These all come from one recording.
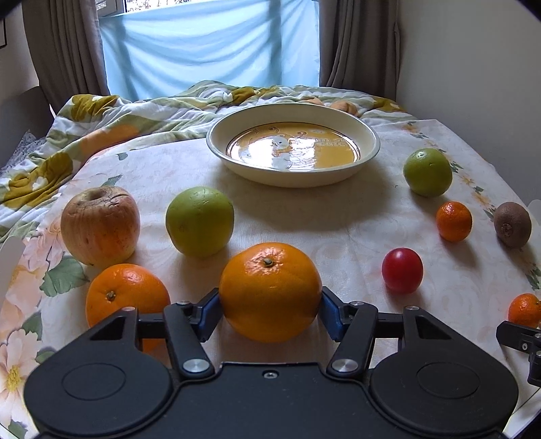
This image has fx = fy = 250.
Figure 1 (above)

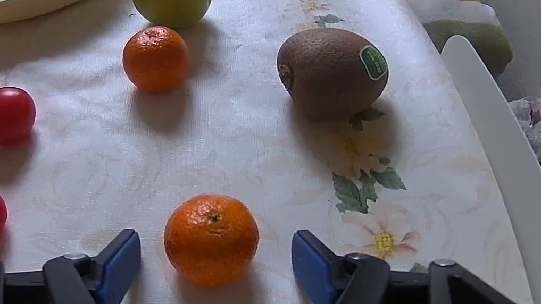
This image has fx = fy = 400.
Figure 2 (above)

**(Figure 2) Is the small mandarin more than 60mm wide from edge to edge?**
Nope.

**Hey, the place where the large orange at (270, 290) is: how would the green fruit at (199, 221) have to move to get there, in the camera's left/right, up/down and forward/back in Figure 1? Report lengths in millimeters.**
Right: 46mm; down: 34mm; back: 48mm.

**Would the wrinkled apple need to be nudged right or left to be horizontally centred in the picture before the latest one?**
Right.

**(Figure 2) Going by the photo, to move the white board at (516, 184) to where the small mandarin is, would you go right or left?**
Left.

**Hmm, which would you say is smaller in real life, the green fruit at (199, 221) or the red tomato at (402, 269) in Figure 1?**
The red tomato.

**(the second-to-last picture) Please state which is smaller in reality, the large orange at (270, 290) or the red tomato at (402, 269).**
The red tomato.

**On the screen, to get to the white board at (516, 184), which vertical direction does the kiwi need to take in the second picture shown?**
Down.

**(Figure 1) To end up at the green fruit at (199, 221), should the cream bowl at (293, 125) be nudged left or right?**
Left.

